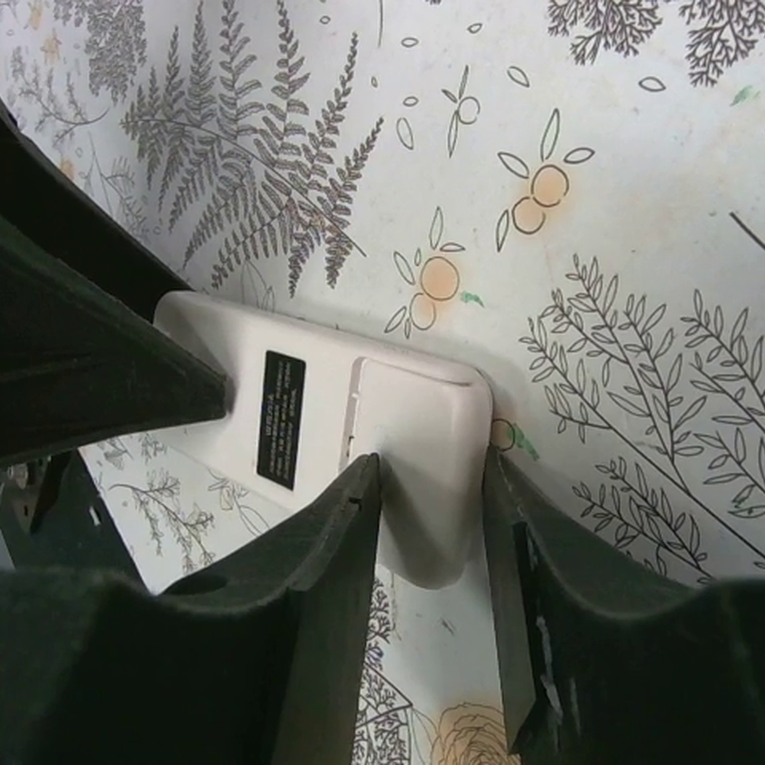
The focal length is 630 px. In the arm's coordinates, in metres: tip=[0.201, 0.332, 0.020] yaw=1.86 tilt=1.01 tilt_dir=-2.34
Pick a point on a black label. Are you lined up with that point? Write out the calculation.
Black label: pixel (284, 373)
Going straight down, the gripper lands at: (433, 469)
Error right in the picture: about -0.048 m
Error up in the picture: about 0.022 m
Picture right, in the arm's axes = (cos(yaw), sin(yaw)) = (cos(1.86), sin(1.86)) = (-0.285, 0.958)
Picture up, in the arm's axes = (-sin(yaw), cos(yaw)) = (-0.958, -0.285)
Move = error right * picture right + error up * picture up = -0.048 * (-0.285, 0.958) + 0.022 * (-0.958, -0.285) = (-0.007, -0.052) m
New position = tip + move = (0.201, 0.332) + (-0.007, -0.052) = (0.194, 0.280) m
Distance to move = sqrt((-0.007)^2 + (-0.052)^2) = 0.052 m
Lined up (within 0.02 m)? 0.052 >= 0.02, so no
